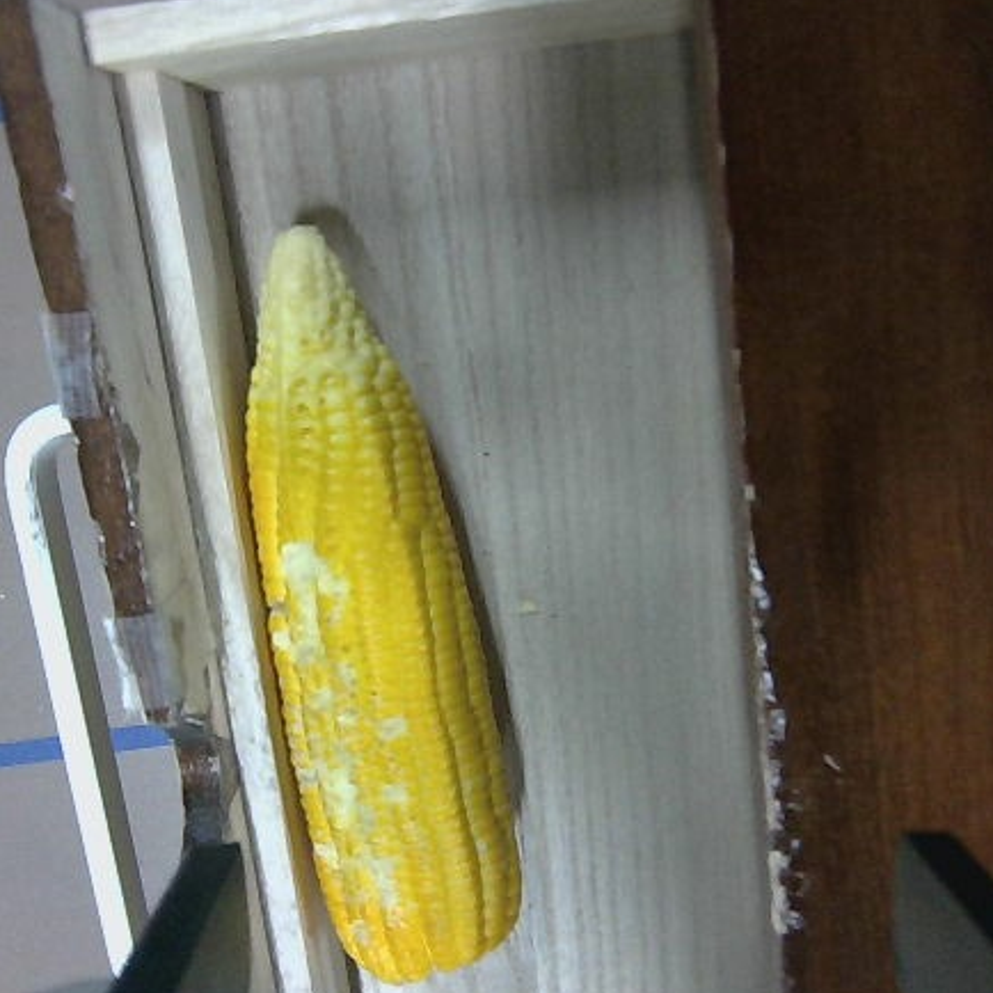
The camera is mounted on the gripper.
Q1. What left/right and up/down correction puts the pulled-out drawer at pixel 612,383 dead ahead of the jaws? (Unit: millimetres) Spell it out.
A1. twenty-three millimetres to the right, sixty-nine millimetres up

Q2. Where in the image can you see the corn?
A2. 383,705

